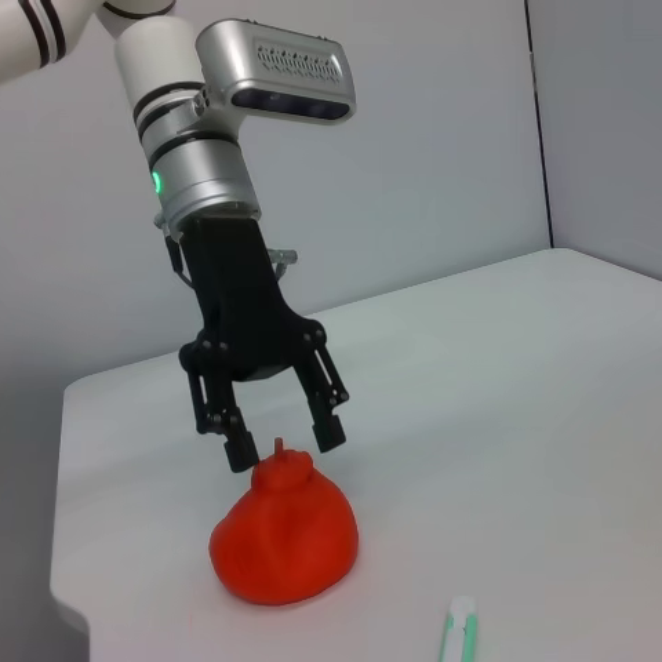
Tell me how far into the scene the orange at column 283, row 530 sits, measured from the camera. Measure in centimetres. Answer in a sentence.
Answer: From where the picture was taken, the orange at column 283, row 530 is about 45.8 cm away.
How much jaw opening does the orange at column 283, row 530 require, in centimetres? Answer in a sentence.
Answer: Side to side, the width of the orange at column 283, row 530 is about 7.4 cm.
